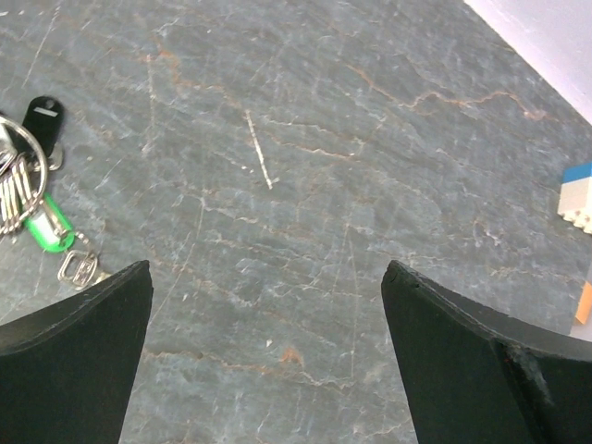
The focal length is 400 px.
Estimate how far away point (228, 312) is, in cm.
29.9
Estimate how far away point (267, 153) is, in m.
0.334
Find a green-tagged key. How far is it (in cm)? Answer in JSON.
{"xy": [51, 228], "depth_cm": 26.7}
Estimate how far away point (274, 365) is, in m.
0.303
